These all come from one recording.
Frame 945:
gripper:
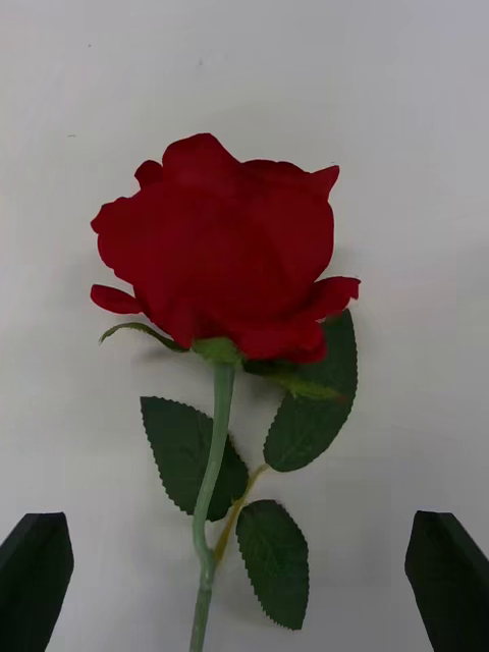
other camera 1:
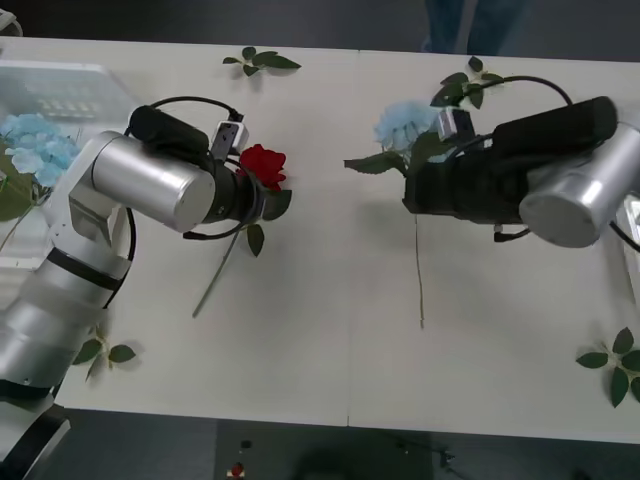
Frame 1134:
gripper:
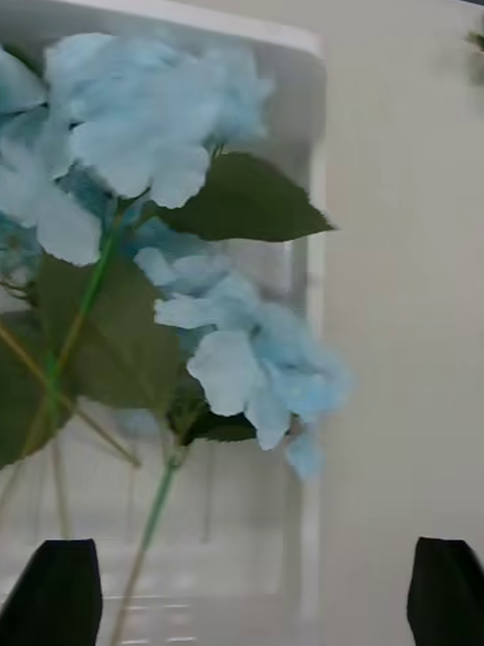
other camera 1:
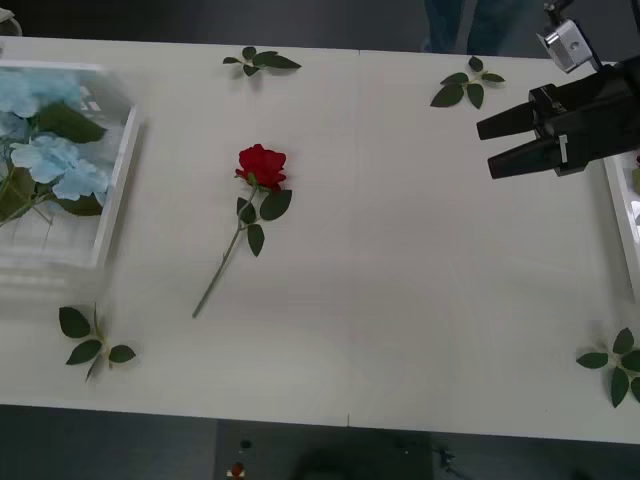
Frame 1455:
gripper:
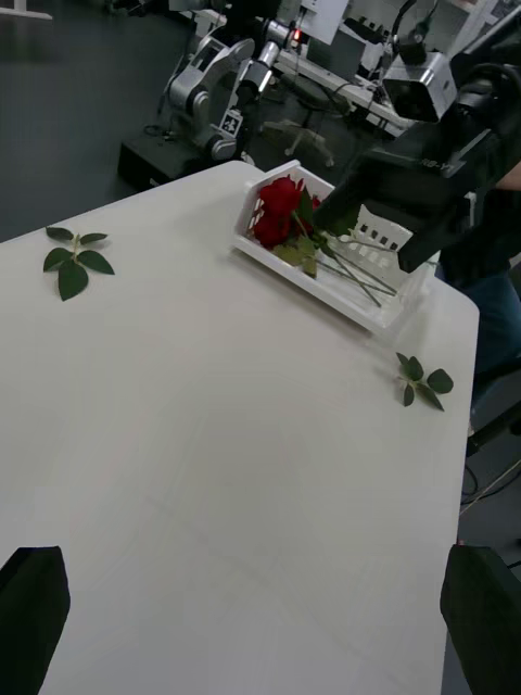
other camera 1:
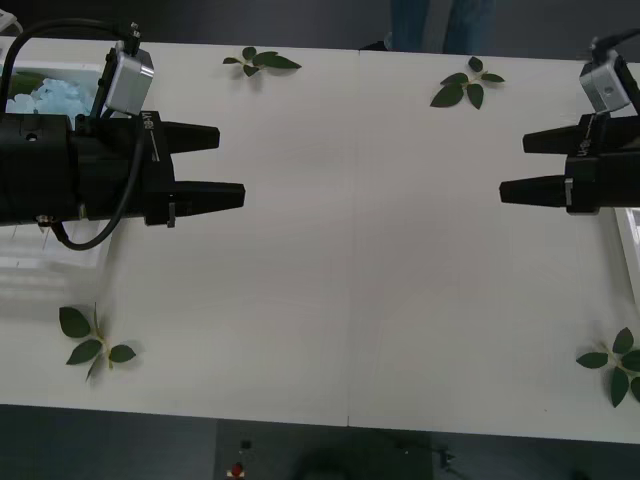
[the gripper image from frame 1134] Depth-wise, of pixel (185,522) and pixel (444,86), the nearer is pixel (185,522).
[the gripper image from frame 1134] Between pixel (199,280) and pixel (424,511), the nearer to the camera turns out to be pixel (199,280).
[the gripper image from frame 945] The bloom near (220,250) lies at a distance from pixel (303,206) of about three centimetres.
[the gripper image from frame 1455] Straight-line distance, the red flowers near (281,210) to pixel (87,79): three hundred twenty-nine centimetres.
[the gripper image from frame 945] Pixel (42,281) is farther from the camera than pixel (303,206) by five centimetres.
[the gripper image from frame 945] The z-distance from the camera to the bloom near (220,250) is eleven centimetres.
